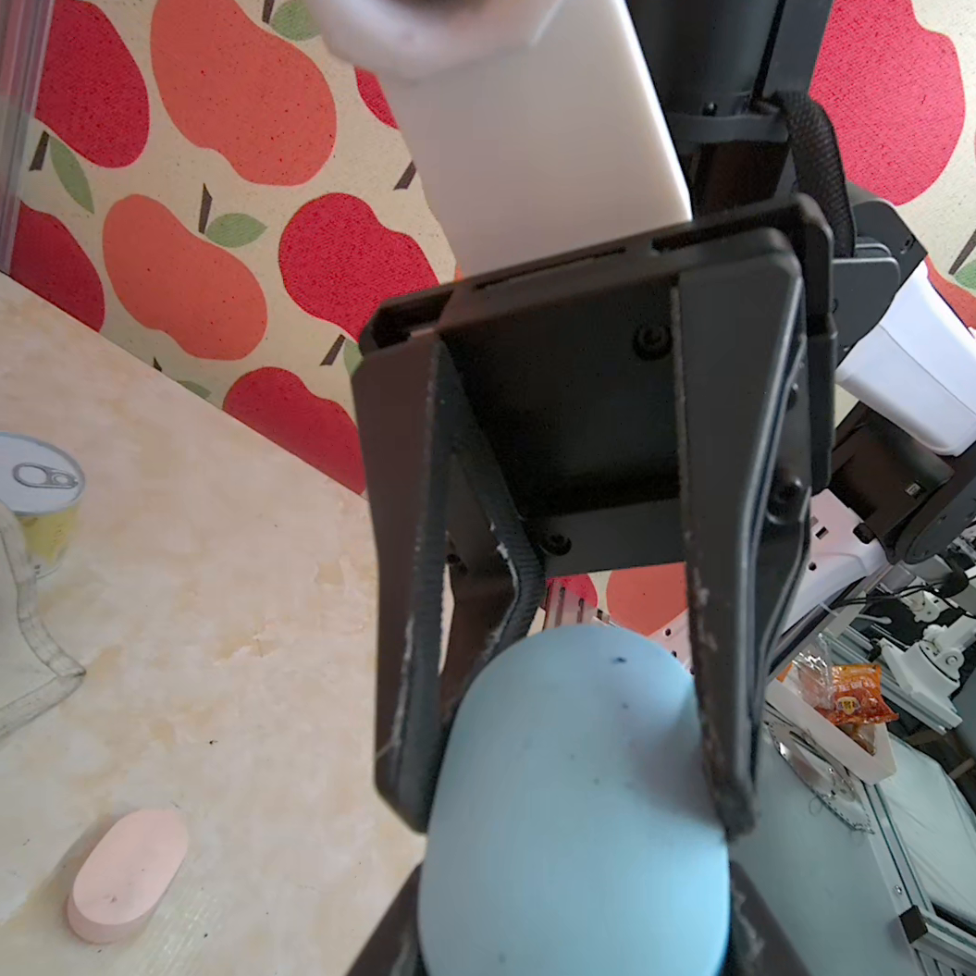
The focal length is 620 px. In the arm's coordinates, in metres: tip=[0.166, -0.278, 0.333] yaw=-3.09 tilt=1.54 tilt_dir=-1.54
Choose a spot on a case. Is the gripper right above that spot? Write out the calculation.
Case: at (571, 855)
Spot straight below the gripper: (576, 886)
Offset right in the image ≈ -0.013 m
Offset up in the image ≈ -0.011 m, ignoring height (the point only appears above the landing spot because of the viewpoint)
Image right, in the arm's axes = (cos(yaw), sin(yaw)) = (cos(-3.09), sin(-3.09)) = (-0.999, -0.052)
Image up, in the arm's axes = (-sin(yaw), cos(yaw)) = (0.052, -0.999)
Move = offset right × image right + offset up × image up = -0.013 × (-0.999, -0.052) + (-0.011) × (0.052, -0.999) = (0.012, 0.012) m
Target = tip + move = (0.166, -0.278) + (0.012, 0.012) = (0.178, -0.266) m
Distance to move = √(0.012² + 0.012²) = 0.017 m
Lined up (within 0.02 m)? 0.017 < 0.02, so yes
